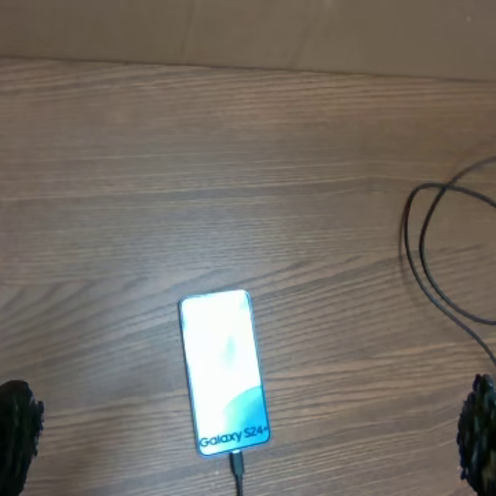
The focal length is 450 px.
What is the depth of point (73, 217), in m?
0.47
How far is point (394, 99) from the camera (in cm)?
63.9
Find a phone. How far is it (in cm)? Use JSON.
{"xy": [229, 400], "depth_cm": 46.0}
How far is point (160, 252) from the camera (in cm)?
48.4
